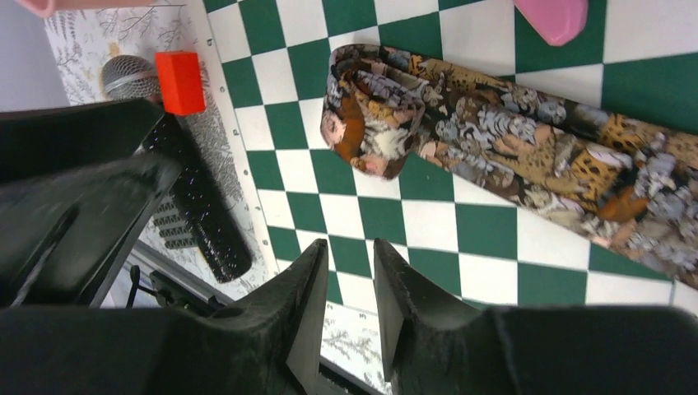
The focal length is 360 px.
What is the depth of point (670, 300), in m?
0.18
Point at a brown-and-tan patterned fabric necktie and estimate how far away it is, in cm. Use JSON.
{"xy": [588, 164], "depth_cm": 16.5}
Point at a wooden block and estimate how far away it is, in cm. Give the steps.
Pixel: (178, 62)
Edges: (175, 51), (185, 115)
Span in pixels = sqrt((185 - 175)^2 + (115 - 51)^2) = 65 px
True span ≈ 5.2 cm
Depth = focal length * true span / span in pixels = 360 * 5.2 / 65 = 28.8 cm
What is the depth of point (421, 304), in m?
0.08
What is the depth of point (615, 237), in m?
0.18
